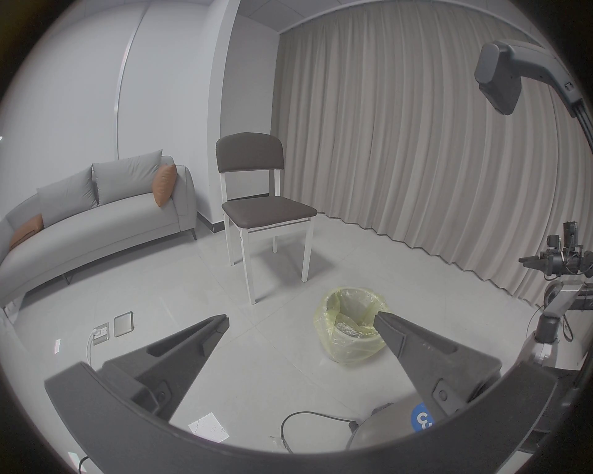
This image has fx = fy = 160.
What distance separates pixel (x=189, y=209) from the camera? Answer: Around 43.6 in.
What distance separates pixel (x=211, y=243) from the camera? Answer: Around 48.9 in.
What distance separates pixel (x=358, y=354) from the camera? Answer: Around 15.2 in.
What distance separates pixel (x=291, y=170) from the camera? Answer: Around 85.8 in.
